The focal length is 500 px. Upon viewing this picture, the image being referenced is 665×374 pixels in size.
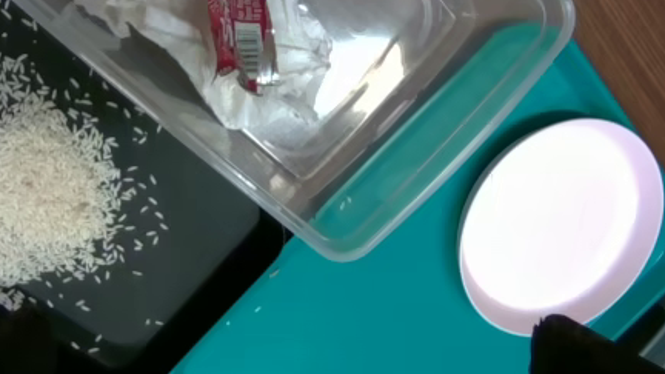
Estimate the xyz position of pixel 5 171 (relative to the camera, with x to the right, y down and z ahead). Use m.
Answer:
(-0.206, -0.009, 0.299)

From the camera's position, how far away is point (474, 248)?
0.410 m

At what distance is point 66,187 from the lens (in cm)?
31.3

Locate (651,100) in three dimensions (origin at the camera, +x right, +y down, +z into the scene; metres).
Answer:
(0.263, -0.072, 0.426)

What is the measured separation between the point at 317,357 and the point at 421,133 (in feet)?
0.658

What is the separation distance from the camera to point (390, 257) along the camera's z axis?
40.1 cm

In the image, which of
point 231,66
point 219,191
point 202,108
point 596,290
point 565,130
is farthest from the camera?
point 596,290

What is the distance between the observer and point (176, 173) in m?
0.332

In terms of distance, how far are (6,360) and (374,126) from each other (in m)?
0.297

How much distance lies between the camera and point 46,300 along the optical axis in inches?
13.19

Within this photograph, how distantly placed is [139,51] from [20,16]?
7.6cm

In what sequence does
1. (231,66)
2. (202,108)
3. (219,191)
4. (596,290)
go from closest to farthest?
(231,66), (202,108), (219,191), (596,290)

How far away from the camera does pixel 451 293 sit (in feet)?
1.406

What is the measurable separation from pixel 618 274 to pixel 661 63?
0.601ft

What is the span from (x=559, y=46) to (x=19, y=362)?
268mm

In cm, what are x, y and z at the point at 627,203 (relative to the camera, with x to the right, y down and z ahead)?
(24.9, 1.4, 44.2)

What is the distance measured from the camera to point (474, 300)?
413mm

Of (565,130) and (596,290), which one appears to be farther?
(596,290)

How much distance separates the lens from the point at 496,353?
46.5 centimetres

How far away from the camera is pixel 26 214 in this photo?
0.311 metres

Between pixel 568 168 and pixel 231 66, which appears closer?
pixel 231 66

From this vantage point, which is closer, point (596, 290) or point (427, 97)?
point (427, 97)

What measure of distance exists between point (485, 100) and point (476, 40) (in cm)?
9.0
